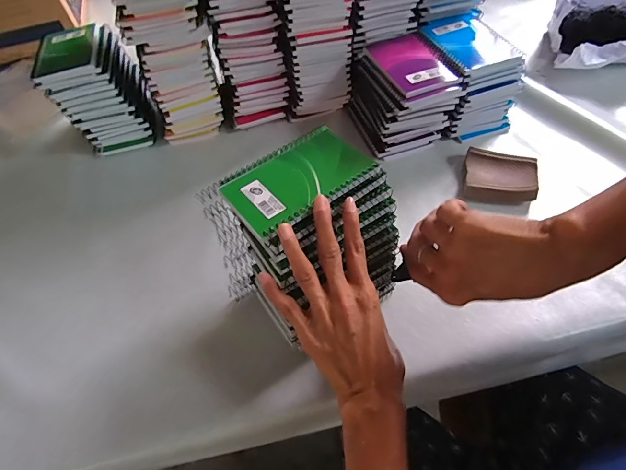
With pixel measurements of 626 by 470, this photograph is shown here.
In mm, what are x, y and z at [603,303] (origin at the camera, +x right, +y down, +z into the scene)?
(302, 72, 384)

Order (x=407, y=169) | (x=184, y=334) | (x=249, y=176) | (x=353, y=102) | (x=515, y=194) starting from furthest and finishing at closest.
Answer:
(x=353, y=102)
(x=407, y=169)
(x=515, y=194)
(x=184, y=334)
(x=249, y=176)

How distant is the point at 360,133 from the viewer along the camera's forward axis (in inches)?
23.12

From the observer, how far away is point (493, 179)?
48.1 centimetres

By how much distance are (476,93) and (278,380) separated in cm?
44.3

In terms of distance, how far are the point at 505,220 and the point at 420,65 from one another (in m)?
0.322

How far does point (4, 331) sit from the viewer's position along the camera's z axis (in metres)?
0.441

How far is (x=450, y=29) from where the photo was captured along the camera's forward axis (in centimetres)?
53.7

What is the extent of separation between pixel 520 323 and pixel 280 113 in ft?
1.538

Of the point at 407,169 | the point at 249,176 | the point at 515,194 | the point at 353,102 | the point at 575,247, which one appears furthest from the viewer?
the point at 353,102

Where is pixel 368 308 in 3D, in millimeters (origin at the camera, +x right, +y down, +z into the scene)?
(45, 60, 300)

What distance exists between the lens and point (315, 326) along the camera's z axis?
0.300 meters

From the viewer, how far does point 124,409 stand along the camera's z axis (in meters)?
0.367

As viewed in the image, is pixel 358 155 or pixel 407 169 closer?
pixel 358 155

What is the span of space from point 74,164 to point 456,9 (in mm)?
646

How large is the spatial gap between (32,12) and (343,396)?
0.965m

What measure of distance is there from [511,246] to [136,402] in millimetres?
373

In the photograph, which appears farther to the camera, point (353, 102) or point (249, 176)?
point (353, 102)

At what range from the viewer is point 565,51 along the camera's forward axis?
0.660m

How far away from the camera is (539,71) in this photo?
64.6cm

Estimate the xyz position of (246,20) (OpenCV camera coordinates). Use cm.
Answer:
(-9.3, -30.0, 51.7)

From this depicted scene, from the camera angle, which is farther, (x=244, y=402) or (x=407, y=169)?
(x=407, y=169)

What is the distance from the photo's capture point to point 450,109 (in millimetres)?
499
